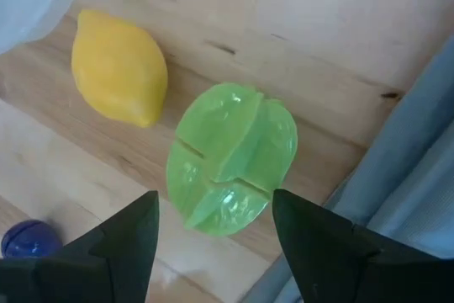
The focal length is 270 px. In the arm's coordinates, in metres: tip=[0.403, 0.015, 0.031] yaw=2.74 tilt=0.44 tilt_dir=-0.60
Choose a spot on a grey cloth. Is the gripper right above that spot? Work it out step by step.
Grey cloth: pixel (396, 197)
Where the gripper would land: (218, 199)
Gap right in the image: about 0.065 m
Gap up in the image: about 0.000 m
Image right, in the arm's axes = (cos(yaw), sin(yaw)) = (cos(2.74), sin(2.74)) = (-0.920, 0.391)
Image up, in the arm's axes = (-sin(yaw), cos(yaw)) = (-0.391, -0.920)
Move = gap right * image right + gap up * image up = 0.065 * (-0.920, 0.391) + 0.000 * (-0.391, -0.920) = (-0.060, 0.025) m
Goal = tip + move = (0.403, 0.015) + (-0.060, 0.025) = (0.343, 0.040) m
Length of the move = sqrt((-0.060)^2 + 0.025^2) = 0.065 m
Lined up (within 0.02 m)? 0.065 >= 0.02, so no
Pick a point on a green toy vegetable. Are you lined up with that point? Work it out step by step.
Green toy vegetable: pixel (234, 147)
Where the gripper would land: (218, 199)
Gap right in the image: about 0.005 m
Gap up in the image: about 0.022 m
Image right, in the arm's axes = (cos(yaw), sin(yaw)) = (cos(2.74), sin(2.74)) = (-0.920, 0.391)
Image up, in the arm's axes = (-sin(yaw), cos(yaw)) = (-0.391, -0.920)
Move = gap right * image right + gap up * image up = 0.005 * (-0.920, 0.391) + 0.022 * (-0.391, -0.920) = (-0.013, -0.018) m
Goal = tip + move = (0.403, 0.015) + (-0.013, -0.018) = (0.390, -0.003) m
Length of the move = sqrt((-0.013)^2 + (-0.018)^2) = 0.022 m
Lined up (within 0.02 m)? 0.022 >= 0.02, so no
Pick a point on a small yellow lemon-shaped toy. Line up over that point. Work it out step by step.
Small yellow lemon-shaped toy: pixel (119, 71)
Where the gripper would land: (218, 199)
Gap right in the image: about -0.048 m
Gap up in the image: about 0.049 m
Image right, in the arm's axes = (cos(yaw), sin(yaw)) = (cos(2.74), sin(2.74)) = (-0.920, 0.391)
Image up, in the arm's axes = (-sin(yaw), cos(yaw)) = (-0.391, -0.920)
Move = gap right * image right + gap up * image up = -0.048 * (-0.920, 0.391) + 0.049 * (-0.391, -0.920) = (0.025, -0.064) m
Goal = tip + move = (0.403, 0.015) + (0.025, -0.064) = (0.428, -0.049) m
Length of the move = sqrt(0.025^2 + (-0.064)^2) = 0.069 m
Lined up before the move (within 0.02 m)? 0.069 >= 0.02, so no
